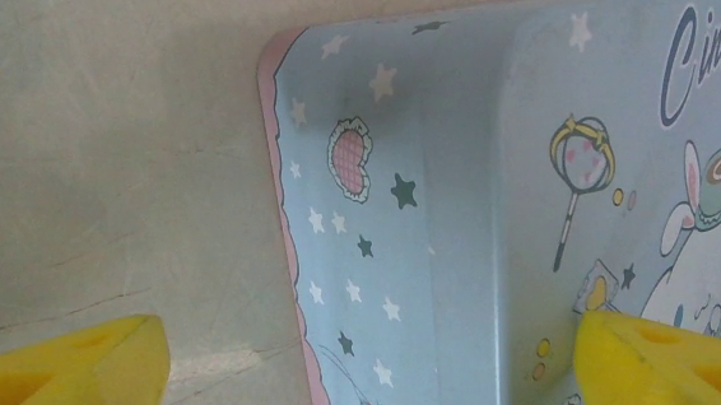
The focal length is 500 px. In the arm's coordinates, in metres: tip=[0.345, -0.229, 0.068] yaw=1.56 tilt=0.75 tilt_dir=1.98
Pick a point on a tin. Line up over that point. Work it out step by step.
Tin: pixel (474, 226)
Going straight down, the gripper lands at: (368, 339)
Error right in the picture ≈ 0.001 m
Error up in the picture ≈ 0.028 m
Picture right, in the arm's axes = (cos(yaw), sin(yaw)) = (cos(1.56), sin(1.56)) = (0.011, 1.000)
Picture up, in the arm's axes = (-sin(yaw), cos(yaw)) = (-1.000, 0.011)
Move = error right × picture right + error up × picture up = 0.001 × (0.011, 1.000) + 0.028 × (-1.000, 0.011) = (-0.028, 0.001) m
Target = tip + move = (0.345, -0.229) + (-0.028, 0.001) = (0.317, -0.228) m
Length of the move = √((-0.028)² + 0.001²) = 0.028 m
Lined up already (within 0.02 m)? 0.028 ≥ 0.02, so no
